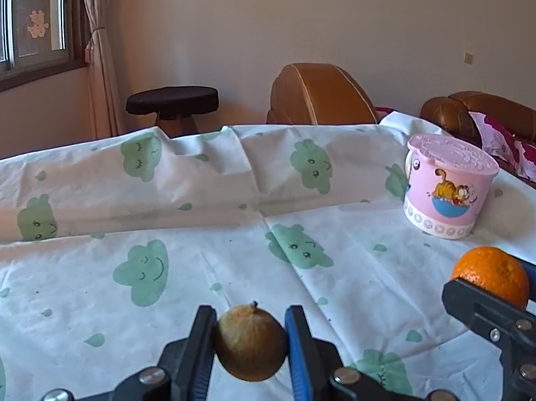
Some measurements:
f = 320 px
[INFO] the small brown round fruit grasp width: 24 mm.
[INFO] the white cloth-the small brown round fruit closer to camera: The small brown round fruit.
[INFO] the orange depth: 114 mm.
